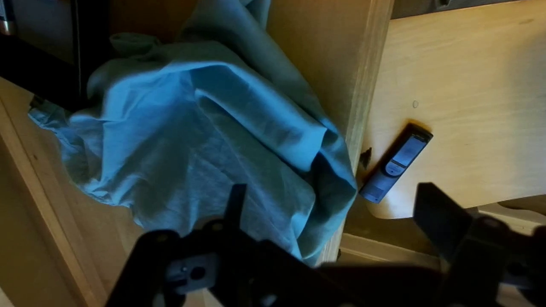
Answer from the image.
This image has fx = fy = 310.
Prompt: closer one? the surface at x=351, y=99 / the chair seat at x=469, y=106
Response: surface at x=351, y=99

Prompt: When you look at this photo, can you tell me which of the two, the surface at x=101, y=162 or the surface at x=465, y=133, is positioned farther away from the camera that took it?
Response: surface at x=465, y=133

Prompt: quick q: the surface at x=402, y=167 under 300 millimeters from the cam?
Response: Nope

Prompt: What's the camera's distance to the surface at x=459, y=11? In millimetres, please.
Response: 496

